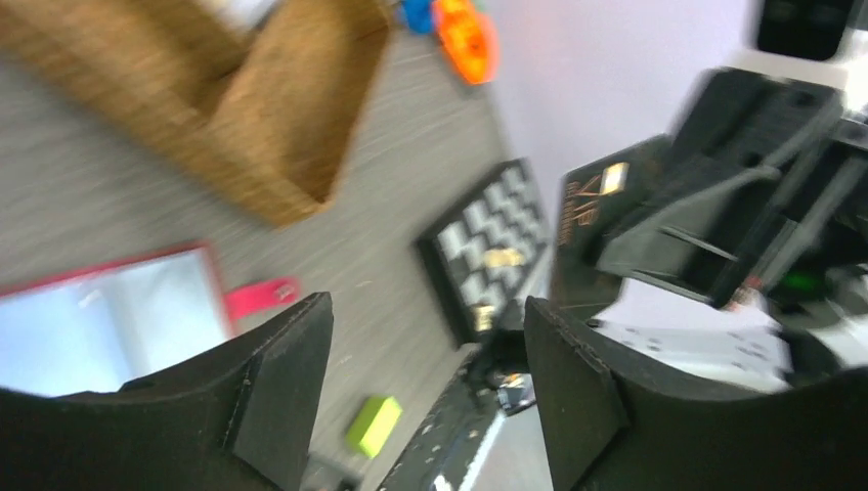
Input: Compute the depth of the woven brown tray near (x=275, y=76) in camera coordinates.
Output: 15.4 inches.
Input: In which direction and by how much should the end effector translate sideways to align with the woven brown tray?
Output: 5.4 inches left.
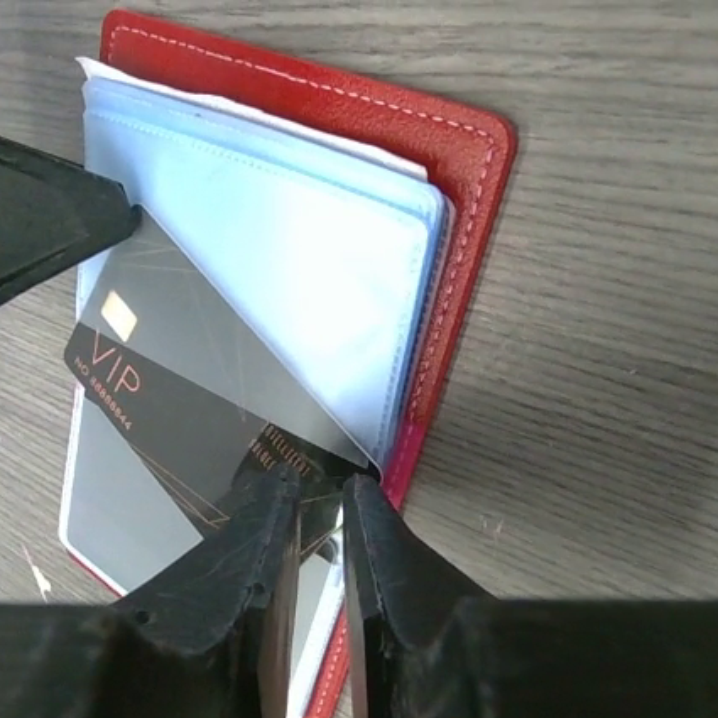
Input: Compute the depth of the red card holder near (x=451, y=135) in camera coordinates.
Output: 5.0 inches.
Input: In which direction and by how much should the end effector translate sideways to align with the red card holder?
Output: 0.9 inches right.
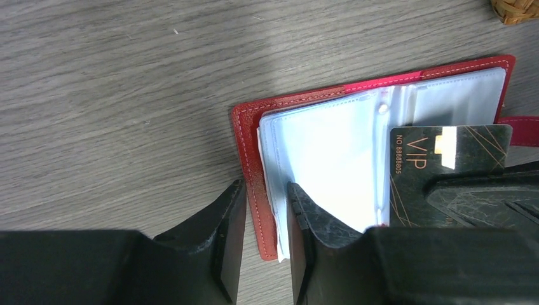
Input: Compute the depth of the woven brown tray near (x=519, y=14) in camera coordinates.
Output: 5.0 inches.
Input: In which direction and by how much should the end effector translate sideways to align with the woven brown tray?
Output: 4.7 inches right.
